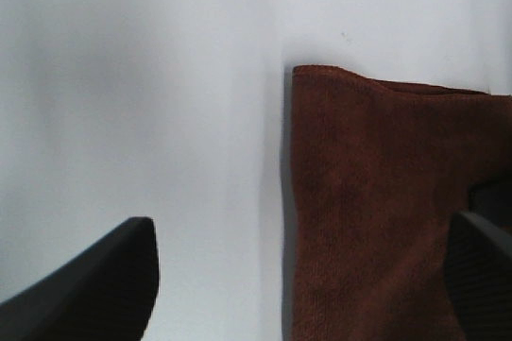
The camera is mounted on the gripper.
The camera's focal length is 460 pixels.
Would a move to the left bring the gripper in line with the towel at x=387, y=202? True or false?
False

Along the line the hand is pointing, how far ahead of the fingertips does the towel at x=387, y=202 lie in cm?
13.0 cm

